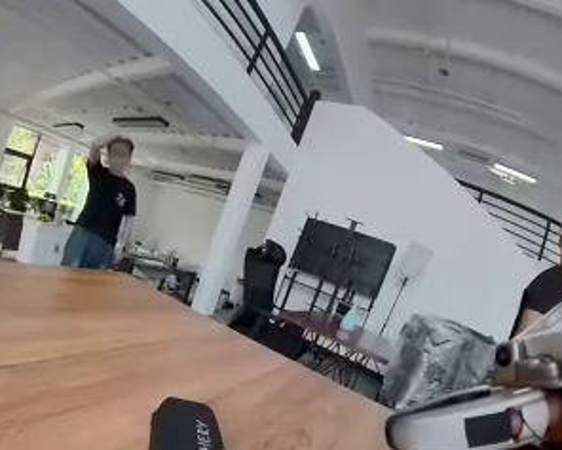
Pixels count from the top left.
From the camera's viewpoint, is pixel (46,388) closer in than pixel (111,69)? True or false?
true
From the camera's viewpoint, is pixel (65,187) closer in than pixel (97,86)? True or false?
false
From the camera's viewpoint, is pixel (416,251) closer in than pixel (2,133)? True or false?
true
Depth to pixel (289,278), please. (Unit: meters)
3.41
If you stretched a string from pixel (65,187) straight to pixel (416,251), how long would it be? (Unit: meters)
5.70
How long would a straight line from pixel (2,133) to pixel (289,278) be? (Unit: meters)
5.24
